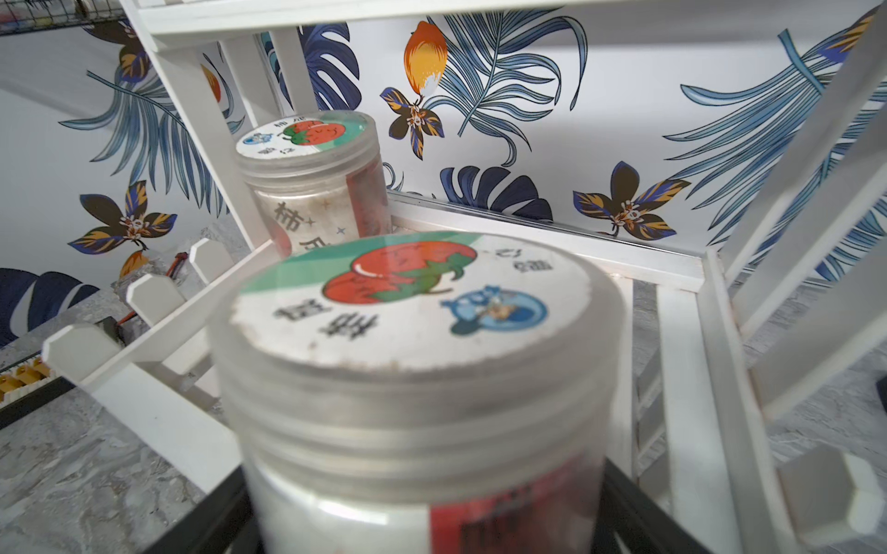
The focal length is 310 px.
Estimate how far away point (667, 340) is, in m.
0.160
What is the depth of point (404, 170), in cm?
58.2
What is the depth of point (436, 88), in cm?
47.2
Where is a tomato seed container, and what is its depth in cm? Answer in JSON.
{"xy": [309, 160], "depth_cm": 15.9}
